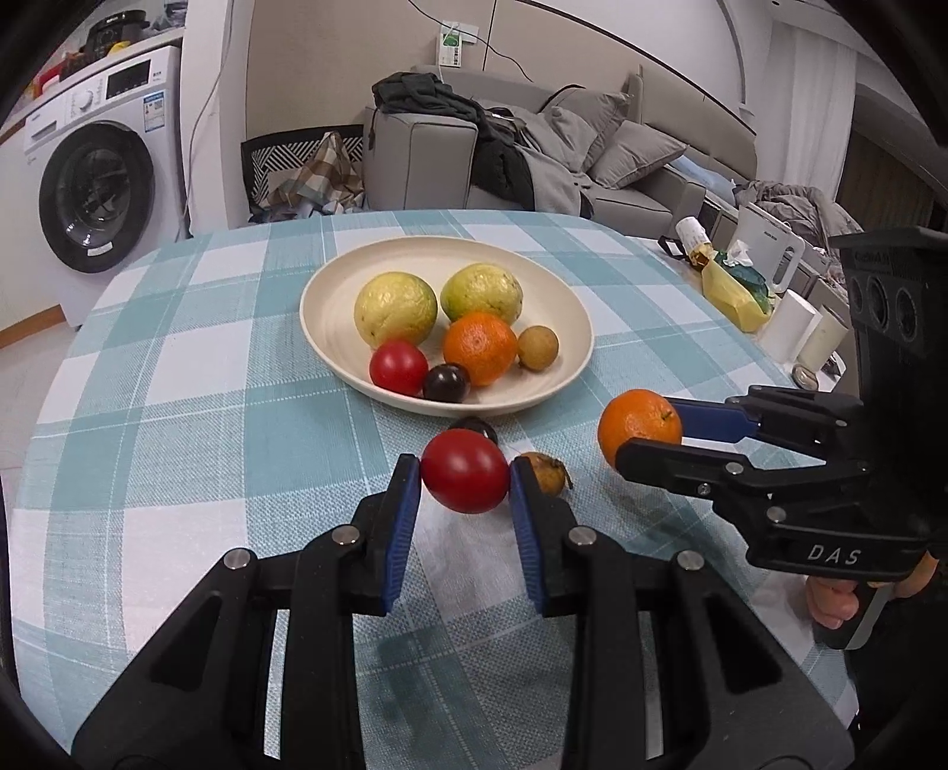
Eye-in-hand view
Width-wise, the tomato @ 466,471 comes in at 3 centimeters.
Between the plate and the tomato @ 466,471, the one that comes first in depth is the tomato.
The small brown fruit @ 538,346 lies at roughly 21 centimeters from the camera.
